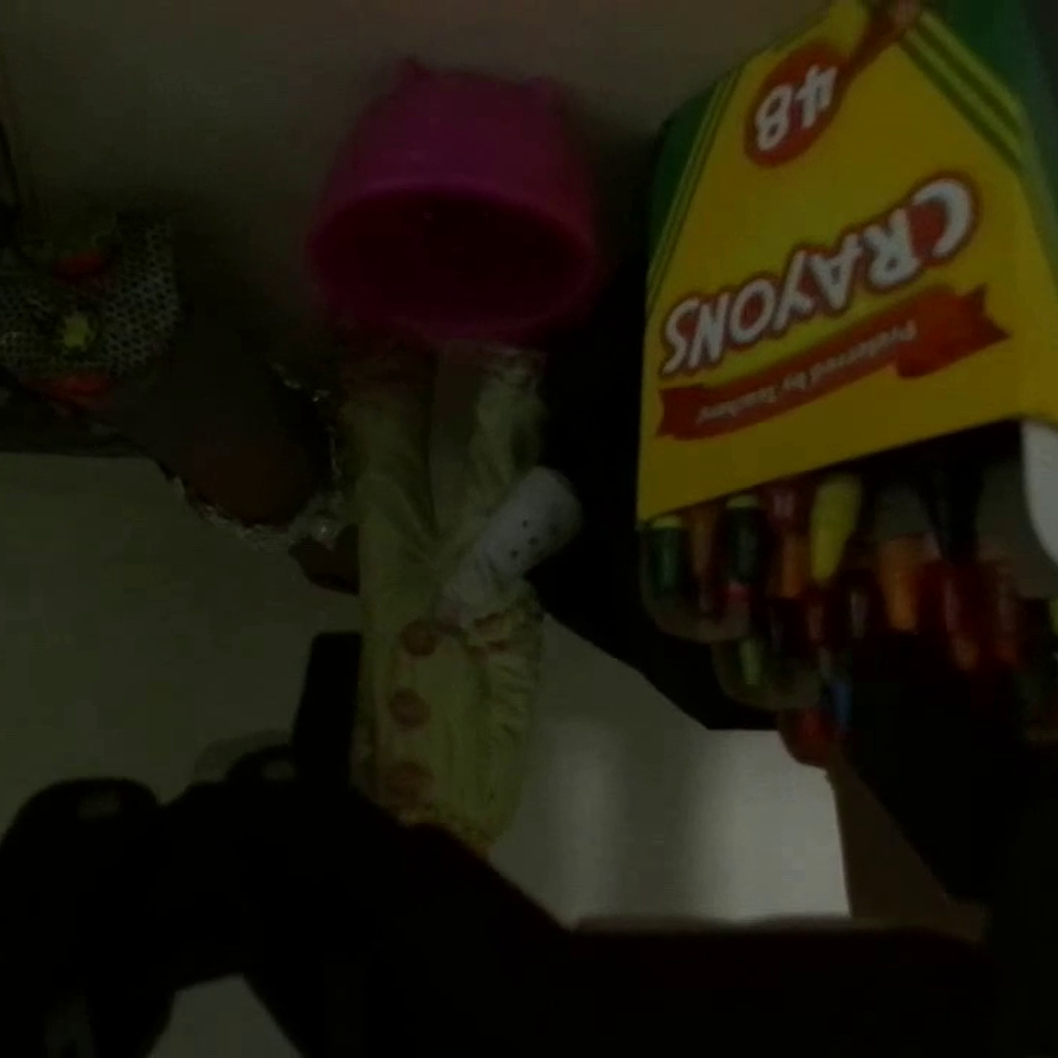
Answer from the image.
Operator: how far away is the yellow-and-green crayon box @ <925, 281> from the camera in this shot
Answer in cm. No need to be exact.
Robot: 16
Operator: How wide does the hand have to open to take the pink cup @ <454, 259>? Answer in cm. No need to be exact.
Robot: 5
Operator: Tell me the distance between the pink cup @ <454, 259> and the yellow-and-green crayon box @ <925, 281>. Answer in cm. No need to be exact.
Robot: 10
